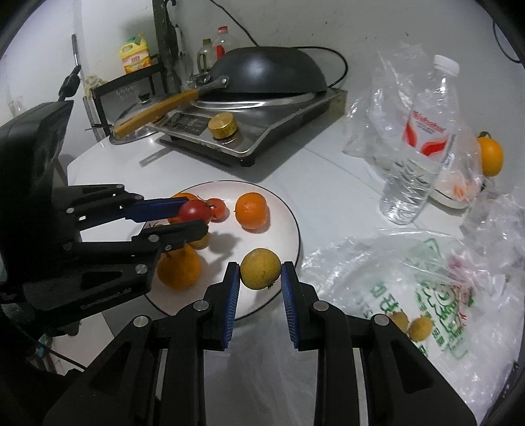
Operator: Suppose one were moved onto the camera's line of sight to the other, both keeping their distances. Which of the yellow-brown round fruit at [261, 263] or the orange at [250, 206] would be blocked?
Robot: the orange
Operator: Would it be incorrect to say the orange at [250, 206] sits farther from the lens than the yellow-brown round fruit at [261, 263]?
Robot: no
